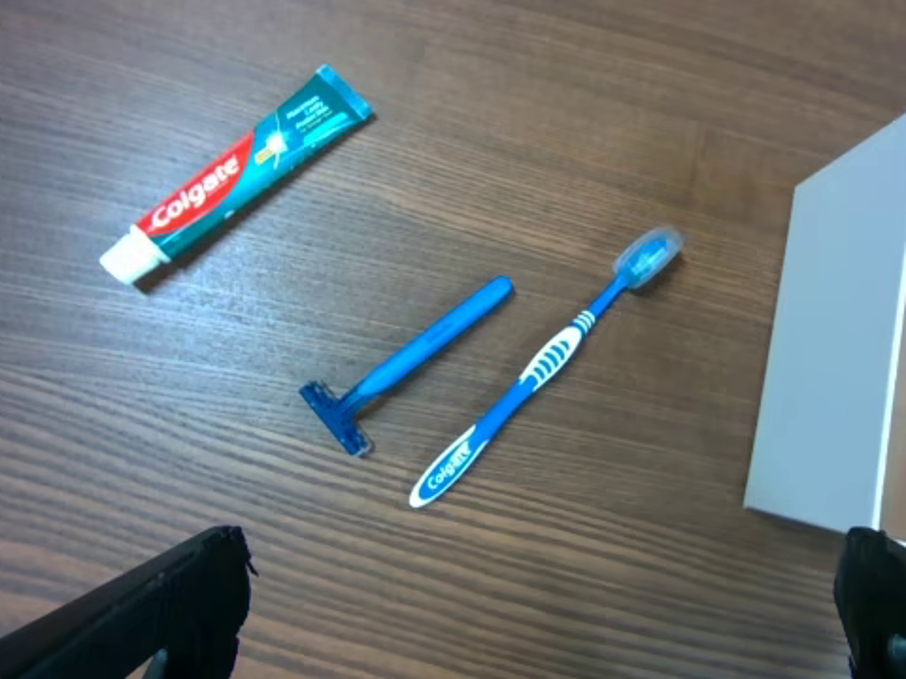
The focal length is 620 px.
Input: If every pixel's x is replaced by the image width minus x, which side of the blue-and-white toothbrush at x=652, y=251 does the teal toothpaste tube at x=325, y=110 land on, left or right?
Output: right
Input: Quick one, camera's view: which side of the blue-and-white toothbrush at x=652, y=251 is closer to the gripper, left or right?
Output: left
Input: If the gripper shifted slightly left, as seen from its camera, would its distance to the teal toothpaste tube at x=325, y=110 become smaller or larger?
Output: smaller
